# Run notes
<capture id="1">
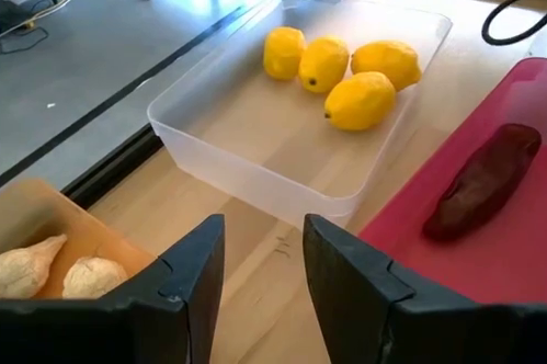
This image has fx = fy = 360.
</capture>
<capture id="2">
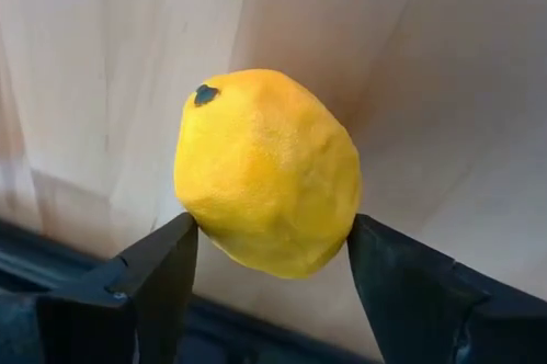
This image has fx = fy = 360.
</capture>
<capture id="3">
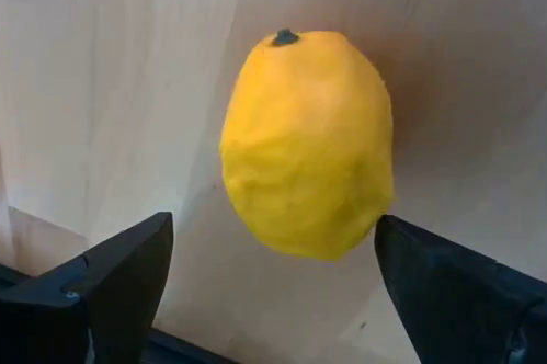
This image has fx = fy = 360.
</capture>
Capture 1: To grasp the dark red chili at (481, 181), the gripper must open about 1.6in.
